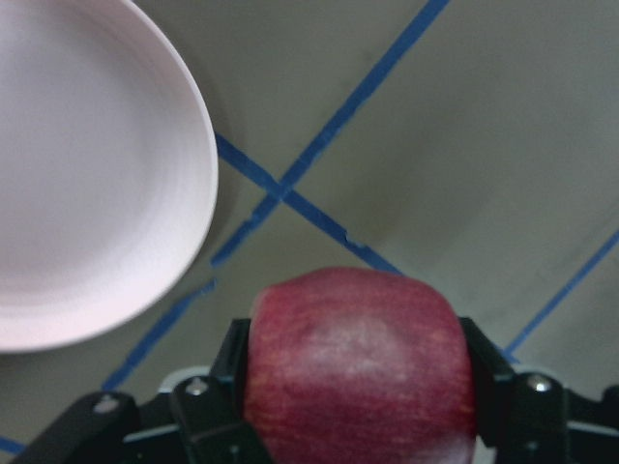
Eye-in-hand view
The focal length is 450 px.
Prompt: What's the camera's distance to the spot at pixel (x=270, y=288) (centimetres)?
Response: 13.9 cm

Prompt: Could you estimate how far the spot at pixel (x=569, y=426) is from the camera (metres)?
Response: 0.094 m

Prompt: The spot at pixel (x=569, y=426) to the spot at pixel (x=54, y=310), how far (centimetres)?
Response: 25.1 cm

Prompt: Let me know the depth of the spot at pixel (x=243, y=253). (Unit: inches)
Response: 11.0 in

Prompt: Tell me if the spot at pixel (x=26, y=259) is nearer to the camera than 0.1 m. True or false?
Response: false

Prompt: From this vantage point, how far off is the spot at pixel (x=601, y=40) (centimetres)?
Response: 29.0 cm

